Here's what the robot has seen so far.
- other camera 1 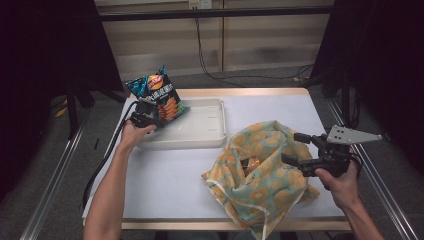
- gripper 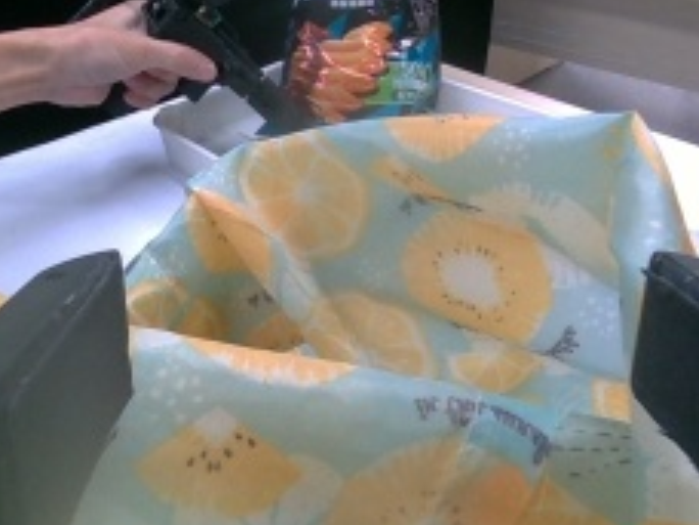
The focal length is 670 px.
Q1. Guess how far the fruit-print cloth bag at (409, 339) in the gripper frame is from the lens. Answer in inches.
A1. about 9.3 in

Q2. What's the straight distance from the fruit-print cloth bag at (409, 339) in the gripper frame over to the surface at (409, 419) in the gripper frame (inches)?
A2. about 4.1 in

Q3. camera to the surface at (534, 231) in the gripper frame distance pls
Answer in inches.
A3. about 7.7 in

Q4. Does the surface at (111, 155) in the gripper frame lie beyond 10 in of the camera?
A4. yep

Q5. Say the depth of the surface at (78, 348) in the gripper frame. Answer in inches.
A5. about 3.1 in

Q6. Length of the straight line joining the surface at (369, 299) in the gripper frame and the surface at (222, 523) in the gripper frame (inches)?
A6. about 4.6 in

